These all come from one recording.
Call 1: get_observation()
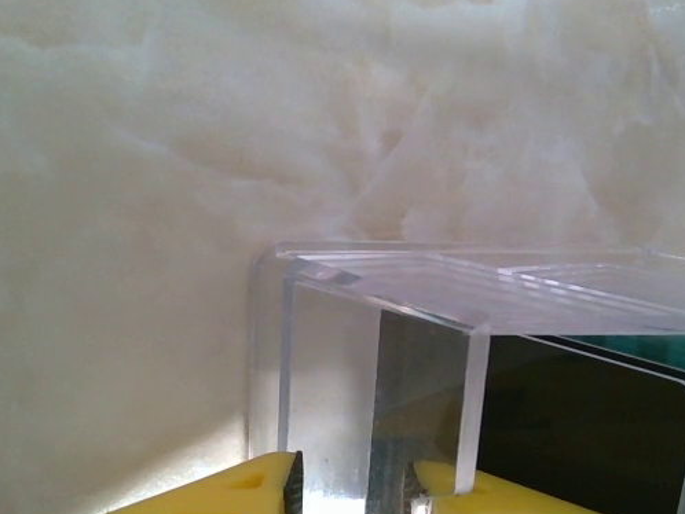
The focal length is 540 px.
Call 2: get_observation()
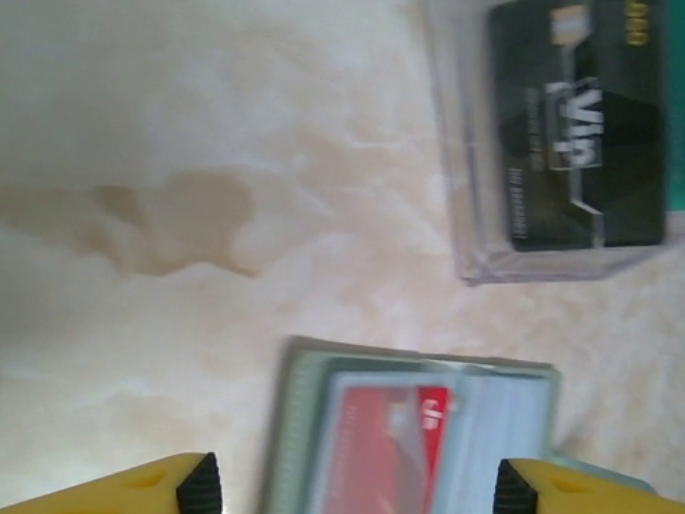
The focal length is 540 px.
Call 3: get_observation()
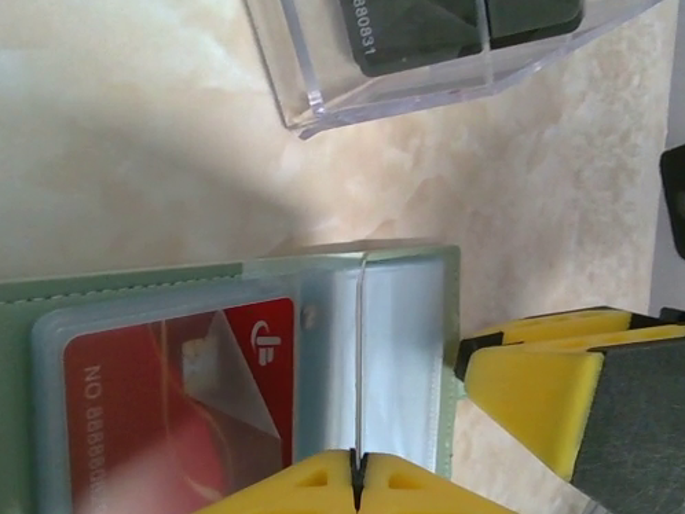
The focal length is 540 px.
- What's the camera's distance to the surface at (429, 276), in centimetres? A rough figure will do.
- 18 centimetres
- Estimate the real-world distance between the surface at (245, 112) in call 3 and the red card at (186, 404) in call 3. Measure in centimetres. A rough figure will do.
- 6 centimetres
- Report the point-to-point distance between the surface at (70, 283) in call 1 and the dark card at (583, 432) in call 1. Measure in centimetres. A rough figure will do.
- 9 centimetres
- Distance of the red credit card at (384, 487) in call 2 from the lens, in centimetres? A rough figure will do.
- 17 centimetres
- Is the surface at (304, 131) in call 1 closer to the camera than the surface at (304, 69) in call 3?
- yes
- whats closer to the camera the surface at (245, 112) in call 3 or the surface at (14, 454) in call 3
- the surface at (14, 454) in call 3
